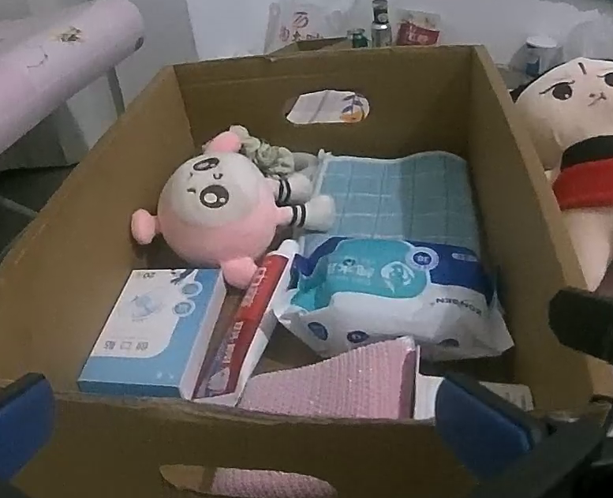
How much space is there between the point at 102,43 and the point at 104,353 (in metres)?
0.790

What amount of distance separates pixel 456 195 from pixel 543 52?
1.486 m

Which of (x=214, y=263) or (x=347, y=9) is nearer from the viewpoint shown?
(x=214, y=263)

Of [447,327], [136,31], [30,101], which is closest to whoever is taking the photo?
[447,327]

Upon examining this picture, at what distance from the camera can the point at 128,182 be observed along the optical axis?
42.7cm

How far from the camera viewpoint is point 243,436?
204 mm

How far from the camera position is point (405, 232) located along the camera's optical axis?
0.443m

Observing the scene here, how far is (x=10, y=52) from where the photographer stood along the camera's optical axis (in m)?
0.805

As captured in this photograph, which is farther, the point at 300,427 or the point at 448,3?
the point at 448,3

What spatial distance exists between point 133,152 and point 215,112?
127mm

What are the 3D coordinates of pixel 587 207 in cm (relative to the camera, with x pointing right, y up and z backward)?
(19.2, 2.7, -36.5)

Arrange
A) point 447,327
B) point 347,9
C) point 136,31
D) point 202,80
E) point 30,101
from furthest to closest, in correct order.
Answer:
point 347,9 > point 136,31 > point 30,101 > point 202,80 > point 447,327

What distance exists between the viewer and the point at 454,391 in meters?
0.126

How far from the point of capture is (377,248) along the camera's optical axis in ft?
1.221

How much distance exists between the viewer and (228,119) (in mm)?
545

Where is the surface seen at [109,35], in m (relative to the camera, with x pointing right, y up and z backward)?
(-0.358, 0.396, -0.984)

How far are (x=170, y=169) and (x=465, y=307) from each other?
0.290m

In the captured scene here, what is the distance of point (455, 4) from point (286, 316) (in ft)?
5.525

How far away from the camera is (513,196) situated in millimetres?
340

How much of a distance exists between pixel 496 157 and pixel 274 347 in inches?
7.91

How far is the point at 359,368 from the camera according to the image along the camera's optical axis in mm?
240

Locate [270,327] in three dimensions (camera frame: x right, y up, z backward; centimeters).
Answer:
(-2.2, -4.9, -35.9)

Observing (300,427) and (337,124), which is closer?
(300,427)
